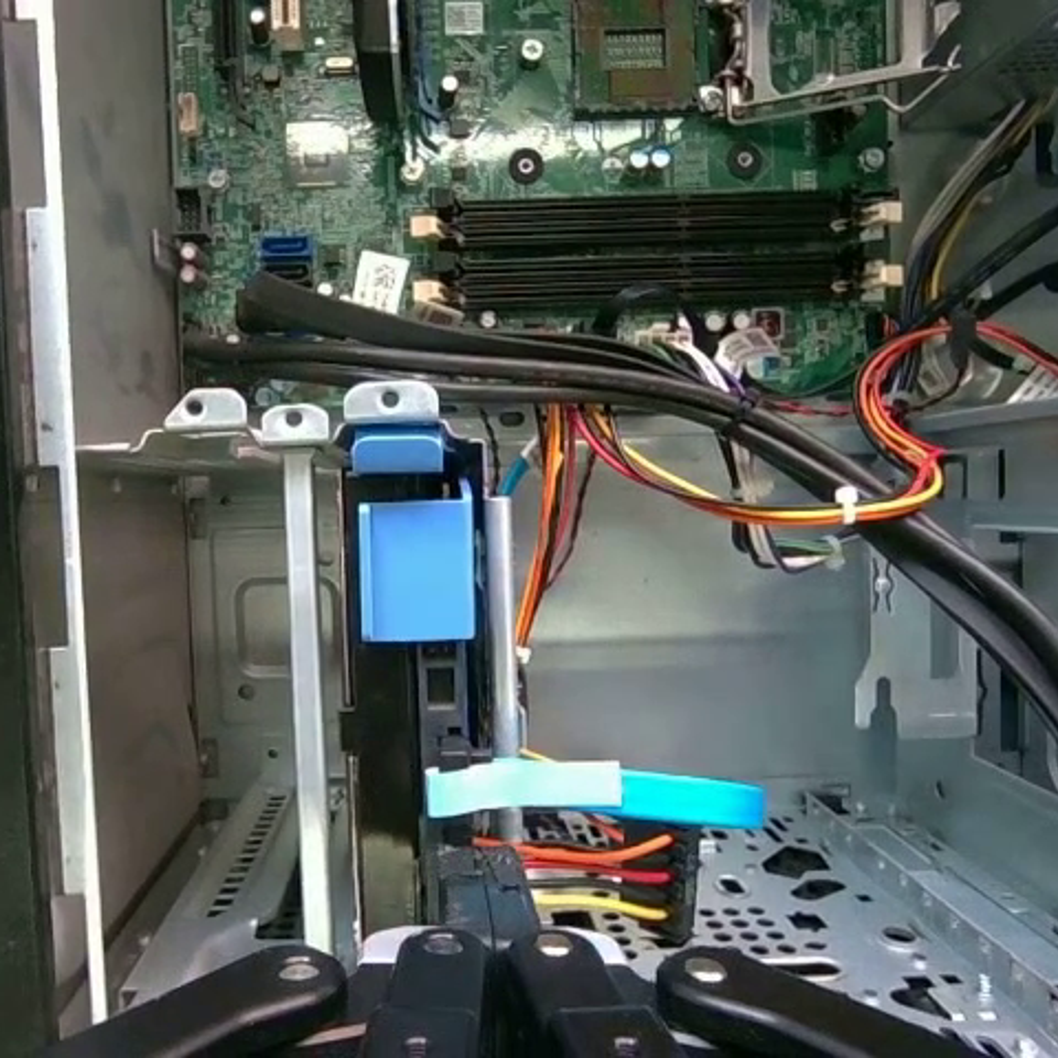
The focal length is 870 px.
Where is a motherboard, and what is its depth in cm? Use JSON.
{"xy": [479, 164], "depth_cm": 29.7}
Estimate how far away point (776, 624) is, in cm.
32.2
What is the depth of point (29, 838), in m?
0.148
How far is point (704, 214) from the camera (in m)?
0.294
